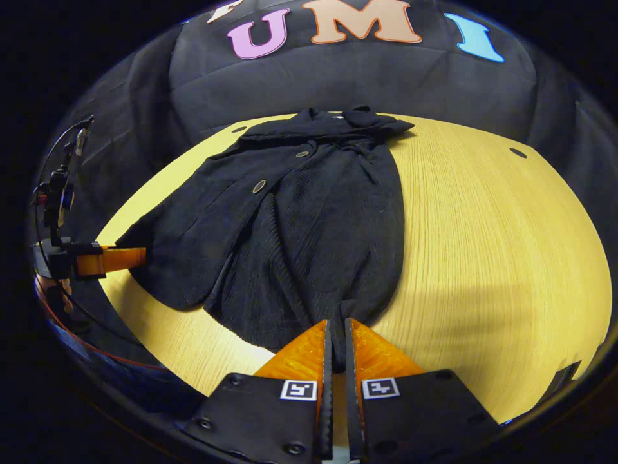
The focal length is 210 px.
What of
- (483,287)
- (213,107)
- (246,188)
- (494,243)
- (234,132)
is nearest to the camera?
(483,287)

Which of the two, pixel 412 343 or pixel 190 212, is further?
pixel 190 212

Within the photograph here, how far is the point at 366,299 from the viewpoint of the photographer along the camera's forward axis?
5.01 inches

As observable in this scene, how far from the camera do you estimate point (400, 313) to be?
0.395ft

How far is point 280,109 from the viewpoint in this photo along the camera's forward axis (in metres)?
0.690

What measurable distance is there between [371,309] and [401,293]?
1.08 inches

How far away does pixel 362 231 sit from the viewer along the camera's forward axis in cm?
17.2

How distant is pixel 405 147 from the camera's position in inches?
12.10

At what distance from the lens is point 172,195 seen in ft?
0.916

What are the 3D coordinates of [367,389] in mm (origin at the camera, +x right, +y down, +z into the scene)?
(19, 64, 54)

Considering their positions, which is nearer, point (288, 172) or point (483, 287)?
point (483, 287)

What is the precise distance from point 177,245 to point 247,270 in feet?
0.342

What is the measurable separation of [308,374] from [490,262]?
172mm

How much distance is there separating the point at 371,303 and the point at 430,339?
1.96 inches

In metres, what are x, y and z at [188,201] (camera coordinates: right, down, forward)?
(-0.170, -0.052, 0.261)

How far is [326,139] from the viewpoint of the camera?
299mm

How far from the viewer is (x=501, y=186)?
0.666 feet

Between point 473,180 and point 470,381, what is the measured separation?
27.0cm

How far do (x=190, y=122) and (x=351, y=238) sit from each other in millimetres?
1086

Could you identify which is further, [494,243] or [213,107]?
[213,107]

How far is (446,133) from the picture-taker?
37.3 cm

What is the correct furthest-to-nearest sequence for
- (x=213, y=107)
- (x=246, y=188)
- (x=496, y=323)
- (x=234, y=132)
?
(x=213, y=107)
(x=234, y=132)
(x=246, y=188)
(x=496, y=323)

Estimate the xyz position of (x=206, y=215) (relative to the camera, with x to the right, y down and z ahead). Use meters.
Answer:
(-0.115, -0.023, 0.219)
